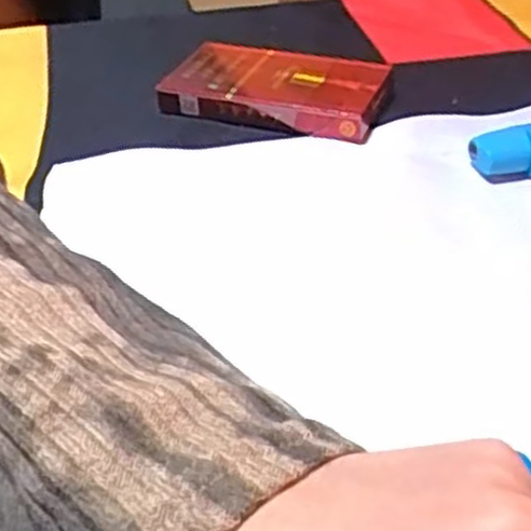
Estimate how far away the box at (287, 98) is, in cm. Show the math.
Edge pixels: (164, 77), (380, 109)
Physical span ~ 10.4 cm
Span in pixels = sqrt((380 - 164)**2 + (109 - 77)**2) = 218 px
Focal length ~ 810 px
Distance = focal length * physical span / span in pixels = 810 * 10.4 / 218 = 38.6 cm
